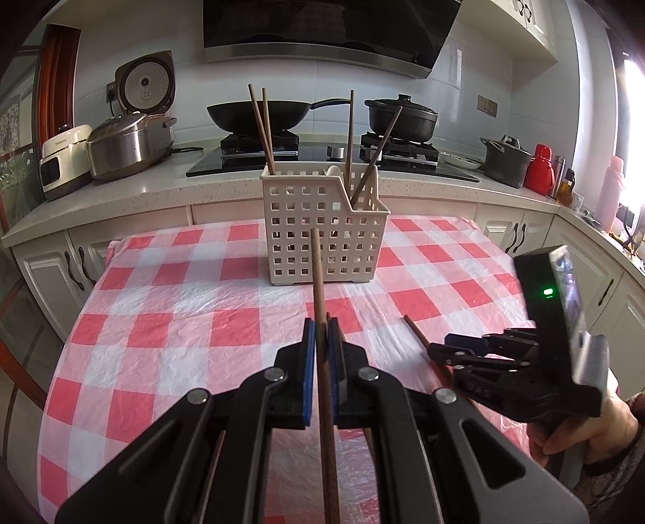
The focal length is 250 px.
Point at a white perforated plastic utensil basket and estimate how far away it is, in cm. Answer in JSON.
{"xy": [303, 199], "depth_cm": 26.3}
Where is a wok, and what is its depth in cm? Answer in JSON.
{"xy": [236, 117], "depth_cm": 53.0}
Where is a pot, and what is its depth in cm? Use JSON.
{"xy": [415, 124], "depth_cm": 62.8}
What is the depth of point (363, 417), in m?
0.069
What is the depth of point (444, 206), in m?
0.573
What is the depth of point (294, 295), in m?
0.316
